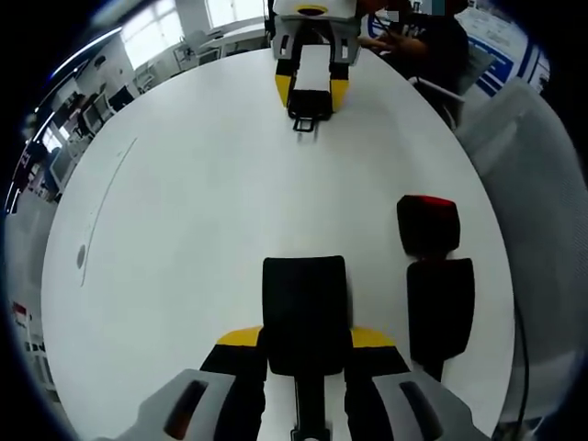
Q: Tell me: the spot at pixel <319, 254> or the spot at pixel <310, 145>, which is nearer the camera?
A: The spot at pixel <319, 254>.
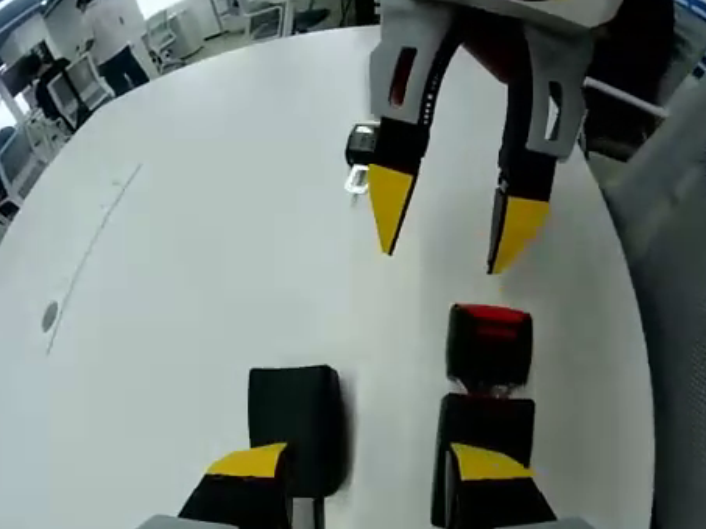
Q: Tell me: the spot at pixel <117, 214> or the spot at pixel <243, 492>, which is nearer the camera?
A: The spot at pixel <243, 492>.
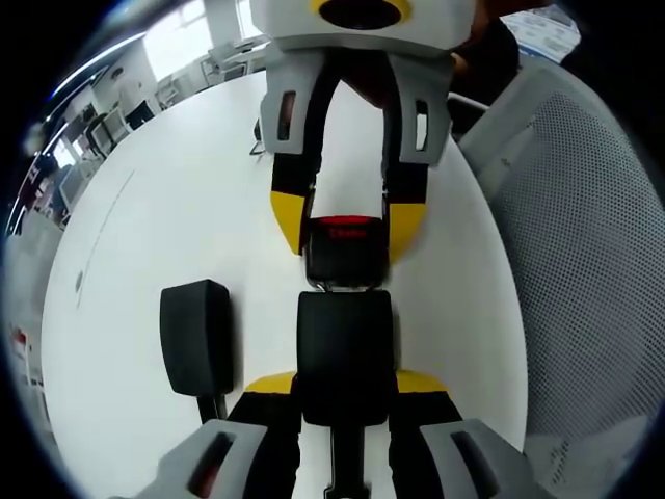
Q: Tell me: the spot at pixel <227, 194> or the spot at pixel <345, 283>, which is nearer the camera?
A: The spot at pixel <345, 283>.
